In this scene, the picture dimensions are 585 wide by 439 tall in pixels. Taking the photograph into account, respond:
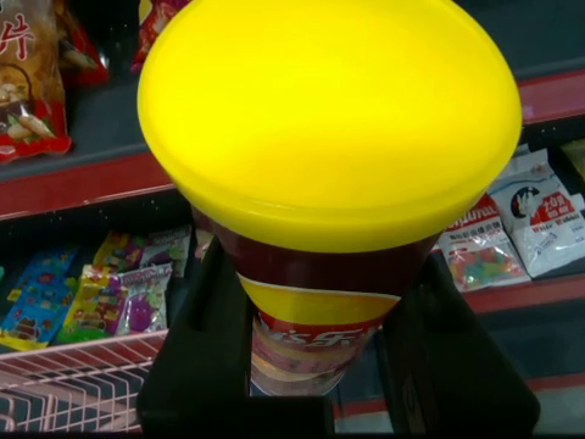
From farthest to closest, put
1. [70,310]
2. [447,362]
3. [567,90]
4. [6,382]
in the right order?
[70,310], [6,382], [567,90], [447,362]

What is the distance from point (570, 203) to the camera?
703mm

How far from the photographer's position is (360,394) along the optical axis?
931 mm

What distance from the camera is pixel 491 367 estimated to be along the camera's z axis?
7.2 centimetres

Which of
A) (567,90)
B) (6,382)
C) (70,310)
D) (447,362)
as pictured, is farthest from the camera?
(70,310)

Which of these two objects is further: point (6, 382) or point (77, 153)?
point (6, 382)

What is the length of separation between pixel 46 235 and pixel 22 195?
53.4 centimetres

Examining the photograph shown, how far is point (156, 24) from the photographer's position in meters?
0.471

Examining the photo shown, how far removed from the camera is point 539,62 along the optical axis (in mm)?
358

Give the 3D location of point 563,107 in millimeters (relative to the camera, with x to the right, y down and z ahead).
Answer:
(248, -102, 367)

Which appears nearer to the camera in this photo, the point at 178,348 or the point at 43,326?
the point at 178,348

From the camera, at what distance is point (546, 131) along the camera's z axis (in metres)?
0.805

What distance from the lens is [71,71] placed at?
1.657ft

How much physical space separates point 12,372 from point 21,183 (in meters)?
0.305

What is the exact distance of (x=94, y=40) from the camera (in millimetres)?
526

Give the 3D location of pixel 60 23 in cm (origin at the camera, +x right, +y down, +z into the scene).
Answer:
(-29.1, -24.6, 48.9)

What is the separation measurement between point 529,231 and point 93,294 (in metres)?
0.817

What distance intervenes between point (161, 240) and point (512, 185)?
698 mm

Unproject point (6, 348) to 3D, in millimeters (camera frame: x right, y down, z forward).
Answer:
(-566, 255, 757)

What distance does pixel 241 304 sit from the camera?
0.084 m

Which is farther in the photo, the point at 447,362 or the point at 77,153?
the point at 77,153

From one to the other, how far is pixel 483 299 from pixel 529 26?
1.418 feet

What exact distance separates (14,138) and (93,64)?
156 mm
